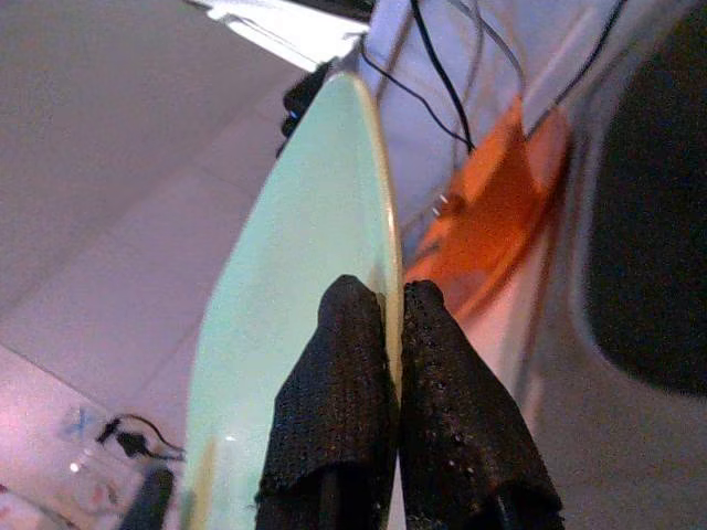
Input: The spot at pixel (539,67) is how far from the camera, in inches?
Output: The distance from the camera to the spot at pixel (539,67) is 18.4 inches.
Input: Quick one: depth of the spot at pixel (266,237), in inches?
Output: Looking through the camera, the spot at pixel (266,237) is about 7.9 inches away.
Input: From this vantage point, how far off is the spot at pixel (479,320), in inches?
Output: The spot at pixel (479,320) sits 13.8 inches from the camera.
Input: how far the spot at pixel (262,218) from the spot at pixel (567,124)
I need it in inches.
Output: The distance from the spot at pixel (262,218) to the spot at pixel (567,124) is 12.4 inches.
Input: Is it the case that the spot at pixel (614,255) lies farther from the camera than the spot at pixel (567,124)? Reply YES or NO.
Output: NO
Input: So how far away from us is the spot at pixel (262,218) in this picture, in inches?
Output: Measured from the camera, the spot at pixel (262,218) is 7.9 inches away.
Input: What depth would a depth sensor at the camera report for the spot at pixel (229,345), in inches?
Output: The spot at pixel (229,345) is at a depth of 8.8 inches.
